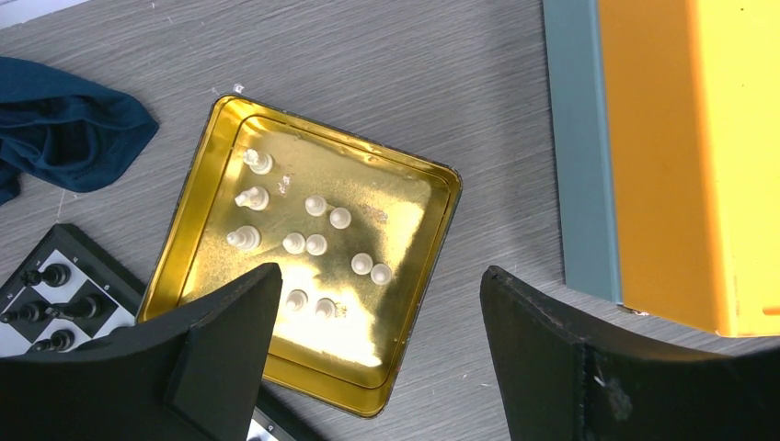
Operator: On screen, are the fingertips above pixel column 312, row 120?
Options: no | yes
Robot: no
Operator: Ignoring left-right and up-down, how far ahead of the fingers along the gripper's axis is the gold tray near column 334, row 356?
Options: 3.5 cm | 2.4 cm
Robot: 3.5 cm
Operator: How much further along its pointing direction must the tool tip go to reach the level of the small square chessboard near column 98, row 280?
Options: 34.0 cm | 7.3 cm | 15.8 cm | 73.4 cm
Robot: 7.3 cm
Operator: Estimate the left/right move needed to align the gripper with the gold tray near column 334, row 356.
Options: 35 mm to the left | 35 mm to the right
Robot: 35 mm to the left
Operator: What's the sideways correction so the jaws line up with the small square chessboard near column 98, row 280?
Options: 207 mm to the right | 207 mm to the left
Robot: 207 mm to the left
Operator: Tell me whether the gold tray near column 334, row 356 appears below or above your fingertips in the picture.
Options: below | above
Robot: below
